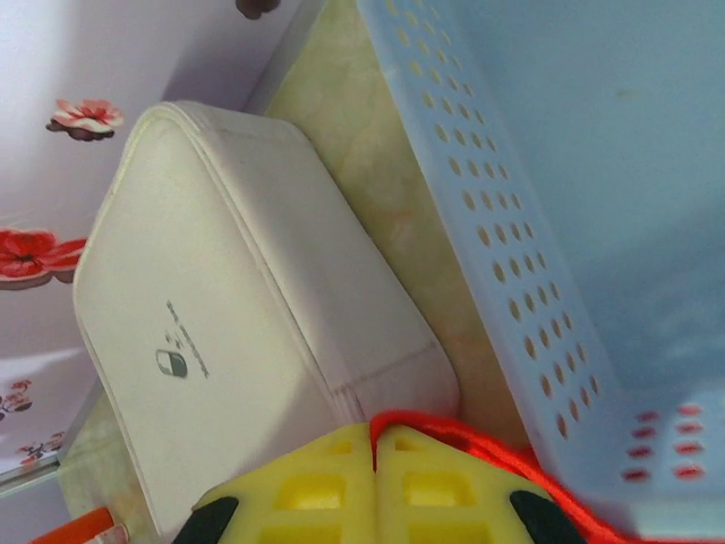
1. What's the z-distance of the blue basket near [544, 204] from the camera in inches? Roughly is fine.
8
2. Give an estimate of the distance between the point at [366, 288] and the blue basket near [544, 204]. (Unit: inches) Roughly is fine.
4
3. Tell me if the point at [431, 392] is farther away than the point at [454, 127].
Yes
